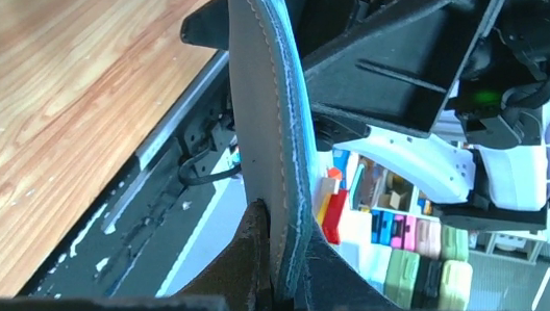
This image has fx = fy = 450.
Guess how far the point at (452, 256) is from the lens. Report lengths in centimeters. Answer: 408.3 cm
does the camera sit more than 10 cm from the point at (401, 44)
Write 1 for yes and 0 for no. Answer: 1
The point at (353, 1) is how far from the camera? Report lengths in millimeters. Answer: 249 mm
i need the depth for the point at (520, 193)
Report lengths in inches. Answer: 18.8 in
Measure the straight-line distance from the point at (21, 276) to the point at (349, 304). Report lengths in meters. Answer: 0.268 m
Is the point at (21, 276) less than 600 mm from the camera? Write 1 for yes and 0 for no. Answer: 1
